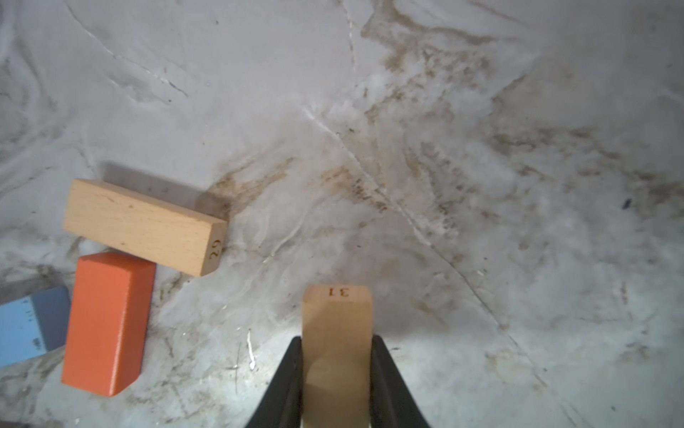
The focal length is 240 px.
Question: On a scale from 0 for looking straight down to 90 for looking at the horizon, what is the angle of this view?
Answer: 4 degrees.

